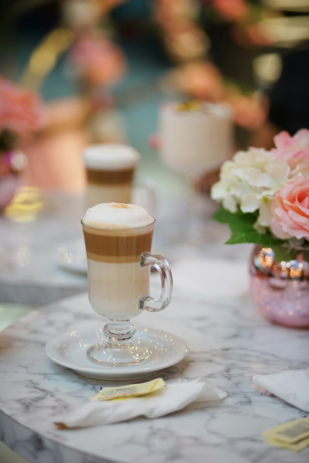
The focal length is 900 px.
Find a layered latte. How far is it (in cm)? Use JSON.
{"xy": [117, 258], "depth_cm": 91.2}
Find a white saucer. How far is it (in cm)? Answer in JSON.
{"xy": [92, 335], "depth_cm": 99.3}
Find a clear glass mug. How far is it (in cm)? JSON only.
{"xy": [123, 289], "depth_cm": 91.5}
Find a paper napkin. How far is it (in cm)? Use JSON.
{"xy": [141, 405], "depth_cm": 82.8}
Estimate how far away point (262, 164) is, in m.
1.026
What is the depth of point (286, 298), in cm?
103.7
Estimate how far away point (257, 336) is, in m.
1.031
